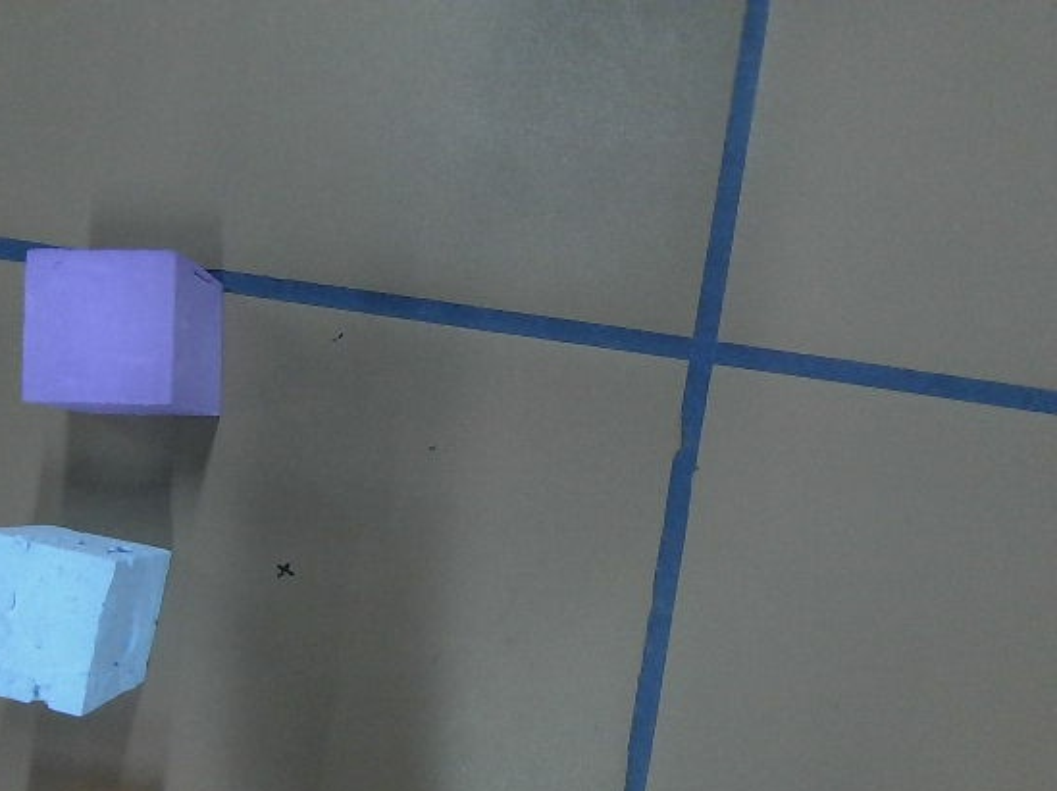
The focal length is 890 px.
20 centimetres wide hole, the purple block pass or not

yes

